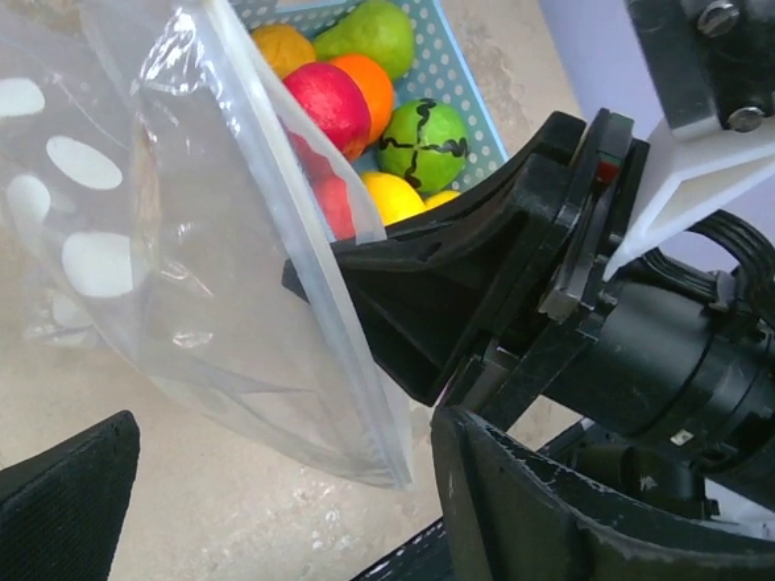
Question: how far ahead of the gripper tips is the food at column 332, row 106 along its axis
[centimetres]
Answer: Around 29.3 centimetres forward.

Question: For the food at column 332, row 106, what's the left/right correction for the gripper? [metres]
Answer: 0.015 metres to the right.

